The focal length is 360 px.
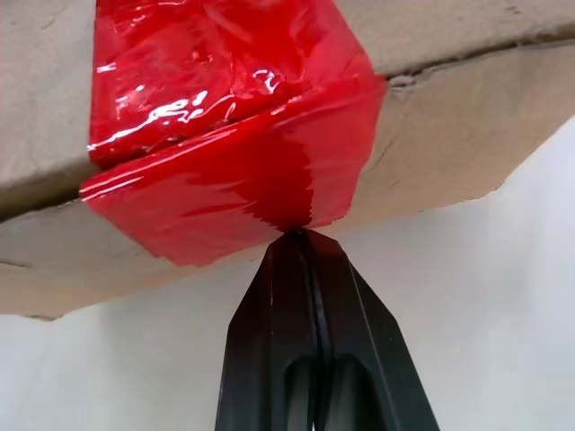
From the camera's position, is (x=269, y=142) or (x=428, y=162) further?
(x=428, y=162)

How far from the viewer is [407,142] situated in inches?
2.67

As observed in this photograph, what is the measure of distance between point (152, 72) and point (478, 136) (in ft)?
0.21

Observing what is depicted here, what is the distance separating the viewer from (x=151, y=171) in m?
0.06

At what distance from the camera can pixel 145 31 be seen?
0.211 ft

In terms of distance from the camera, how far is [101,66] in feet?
0.21

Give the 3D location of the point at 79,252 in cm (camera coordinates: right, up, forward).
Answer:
(-4.2, -0.8, 7.2)

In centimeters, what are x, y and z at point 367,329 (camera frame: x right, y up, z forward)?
(1.5, -2.0, 6.2)

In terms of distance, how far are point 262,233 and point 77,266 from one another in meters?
0.04

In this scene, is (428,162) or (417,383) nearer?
(417,383)

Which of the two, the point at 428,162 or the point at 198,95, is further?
the point at 428,162

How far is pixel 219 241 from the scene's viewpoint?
81 millimetres

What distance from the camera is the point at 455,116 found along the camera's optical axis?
65 mm

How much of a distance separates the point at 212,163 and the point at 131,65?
25mm

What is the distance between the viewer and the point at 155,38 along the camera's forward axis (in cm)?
6.3

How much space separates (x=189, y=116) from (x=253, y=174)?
1.4 centimetres

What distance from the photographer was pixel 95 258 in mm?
76

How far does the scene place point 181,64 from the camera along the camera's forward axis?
6.0 centimetres

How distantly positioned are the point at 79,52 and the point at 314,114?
0.05m

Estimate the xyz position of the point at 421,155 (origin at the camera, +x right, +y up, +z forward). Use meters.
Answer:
(0.029, 0.012, 0.074)
